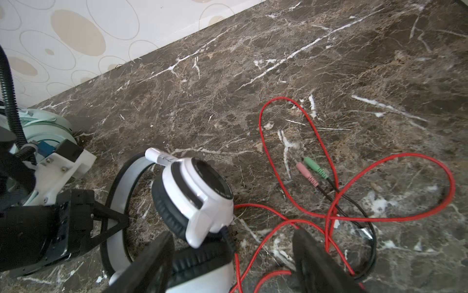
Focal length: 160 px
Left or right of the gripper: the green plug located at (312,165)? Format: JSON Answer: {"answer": "right"}
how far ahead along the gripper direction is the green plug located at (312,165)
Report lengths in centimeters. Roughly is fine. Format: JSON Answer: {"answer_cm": 12}
